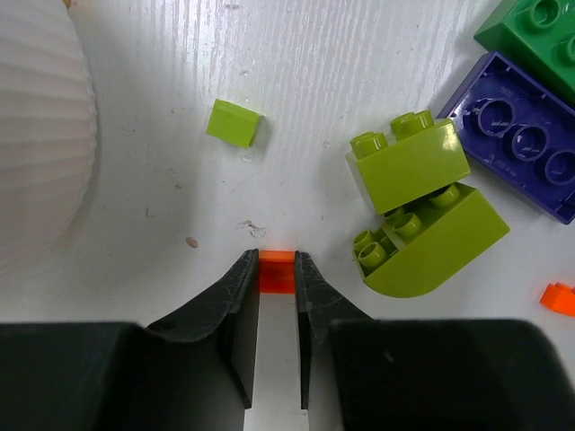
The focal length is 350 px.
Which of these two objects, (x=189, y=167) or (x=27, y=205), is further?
(x=189, y=167)

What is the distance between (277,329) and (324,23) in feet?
0.418

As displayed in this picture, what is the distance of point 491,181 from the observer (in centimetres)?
13.9

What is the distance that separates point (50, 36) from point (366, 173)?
3.89 inches

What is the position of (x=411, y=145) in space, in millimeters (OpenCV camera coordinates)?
(37, -23, 107)

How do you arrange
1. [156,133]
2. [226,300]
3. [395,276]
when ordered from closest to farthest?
1. [226,300]
2. [395,276]
3. [156,133]

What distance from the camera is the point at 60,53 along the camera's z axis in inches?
3.94

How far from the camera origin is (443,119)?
107 millimetres

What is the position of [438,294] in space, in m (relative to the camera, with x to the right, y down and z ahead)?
(0.065, 0.032, 0.153)

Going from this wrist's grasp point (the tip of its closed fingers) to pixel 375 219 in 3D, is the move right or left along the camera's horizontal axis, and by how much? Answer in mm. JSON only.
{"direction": "right", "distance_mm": 41}

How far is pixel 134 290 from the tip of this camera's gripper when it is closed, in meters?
0.067

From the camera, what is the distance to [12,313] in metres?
0.162

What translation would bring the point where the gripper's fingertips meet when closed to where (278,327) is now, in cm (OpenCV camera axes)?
(0.0, 3.2, 1.0)

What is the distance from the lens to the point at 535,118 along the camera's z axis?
0.125 meters

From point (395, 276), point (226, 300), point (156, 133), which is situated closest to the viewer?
point (226, 300)

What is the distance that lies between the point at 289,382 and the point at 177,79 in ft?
0.467

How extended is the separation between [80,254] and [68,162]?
63mm

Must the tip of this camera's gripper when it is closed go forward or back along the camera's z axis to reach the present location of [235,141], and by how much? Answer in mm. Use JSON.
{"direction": "back", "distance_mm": 24}

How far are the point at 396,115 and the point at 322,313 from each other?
0.088 metres

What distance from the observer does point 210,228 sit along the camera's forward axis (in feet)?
0.488

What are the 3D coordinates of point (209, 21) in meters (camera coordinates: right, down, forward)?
(-0.029, -0.073, 0.128)

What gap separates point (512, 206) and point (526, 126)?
1.35 inches

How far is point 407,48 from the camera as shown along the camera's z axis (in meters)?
0.128

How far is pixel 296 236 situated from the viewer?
0.487 feet

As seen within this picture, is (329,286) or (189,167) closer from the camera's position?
(329,286)

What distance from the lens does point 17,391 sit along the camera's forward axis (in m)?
0.030
